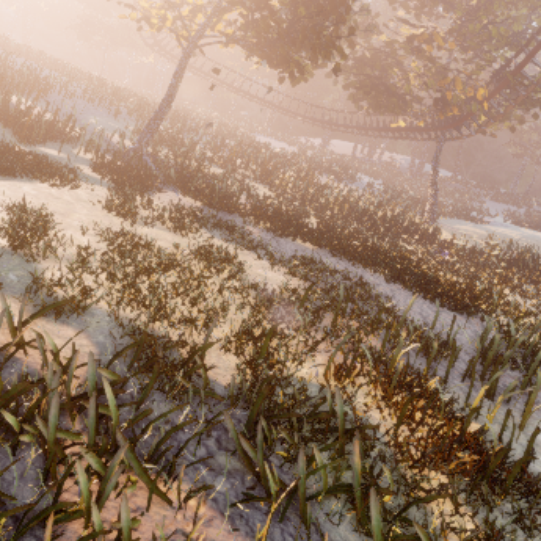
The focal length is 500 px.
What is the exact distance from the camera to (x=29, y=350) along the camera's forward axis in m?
6.33

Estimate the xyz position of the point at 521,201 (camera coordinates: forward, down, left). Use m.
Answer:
(82.37, -11.59, -39.47)

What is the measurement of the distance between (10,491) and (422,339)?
9.05 metres

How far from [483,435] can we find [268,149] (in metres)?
33.3

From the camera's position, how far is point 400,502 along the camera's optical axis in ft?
20.8

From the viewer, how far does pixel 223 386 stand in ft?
23.9

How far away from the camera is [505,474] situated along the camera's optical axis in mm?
7807

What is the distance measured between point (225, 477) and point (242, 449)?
0.33 metres

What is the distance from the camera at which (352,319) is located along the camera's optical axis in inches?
458

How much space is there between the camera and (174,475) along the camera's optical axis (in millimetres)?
5348

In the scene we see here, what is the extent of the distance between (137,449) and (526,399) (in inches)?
328

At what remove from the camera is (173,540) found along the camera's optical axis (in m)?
4.65

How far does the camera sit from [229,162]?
29403 mm

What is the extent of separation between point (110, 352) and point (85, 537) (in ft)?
11.0

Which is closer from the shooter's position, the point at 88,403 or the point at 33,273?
the point at 88,403

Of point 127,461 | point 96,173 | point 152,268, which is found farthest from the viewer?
point 96,173

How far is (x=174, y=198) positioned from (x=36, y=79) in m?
12.9

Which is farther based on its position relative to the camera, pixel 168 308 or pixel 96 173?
pixel 96 173

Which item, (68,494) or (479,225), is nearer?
(68,494)

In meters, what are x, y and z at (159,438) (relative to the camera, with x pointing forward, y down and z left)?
(5.78, 1.78, 1.24)

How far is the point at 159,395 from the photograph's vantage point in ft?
21.3

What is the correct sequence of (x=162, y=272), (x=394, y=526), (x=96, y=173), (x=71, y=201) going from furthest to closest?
(x=96, y=173) > (x=71, y=201) > (x=162, y=272) > (x=394, y=526)

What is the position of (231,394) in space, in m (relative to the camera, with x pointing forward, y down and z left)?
(6.72, 1.52, 0.53)
